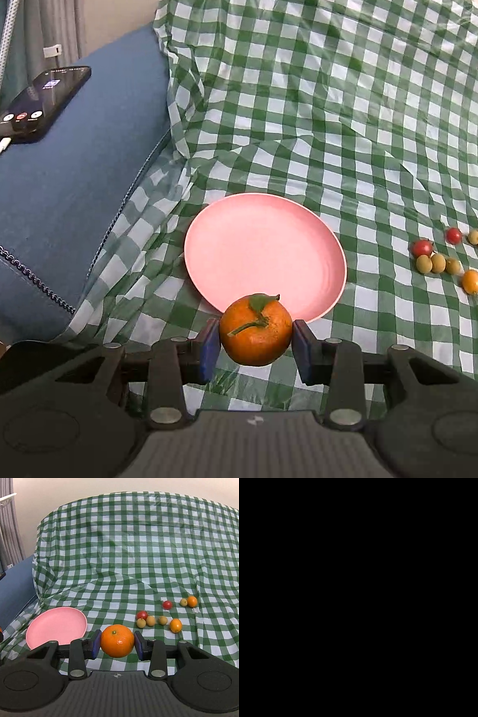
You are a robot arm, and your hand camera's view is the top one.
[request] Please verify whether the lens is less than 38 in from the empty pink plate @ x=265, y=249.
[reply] Yes.
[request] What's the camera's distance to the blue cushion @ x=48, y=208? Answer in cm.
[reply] 22.6 cm.
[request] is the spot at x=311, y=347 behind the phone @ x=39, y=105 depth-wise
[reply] No.
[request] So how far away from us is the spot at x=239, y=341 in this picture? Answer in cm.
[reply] 12.7 cm.
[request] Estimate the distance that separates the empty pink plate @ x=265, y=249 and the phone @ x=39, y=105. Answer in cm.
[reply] 32.3 cm.
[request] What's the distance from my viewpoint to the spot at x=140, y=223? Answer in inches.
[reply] 13.3 in.
